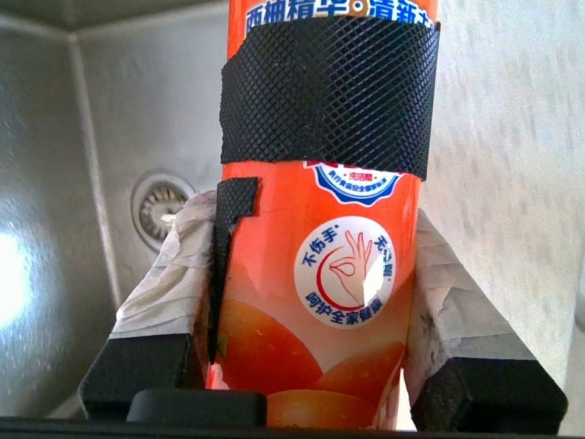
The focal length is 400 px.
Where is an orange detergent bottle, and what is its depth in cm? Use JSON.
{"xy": [319, 294], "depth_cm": 9.5}
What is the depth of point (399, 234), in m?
0.10
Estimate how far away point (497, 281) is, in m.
0.18
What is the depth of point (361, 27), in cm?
8.9
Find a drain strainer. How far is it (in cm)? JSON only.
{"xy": [164, 191], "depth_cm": 51.8}
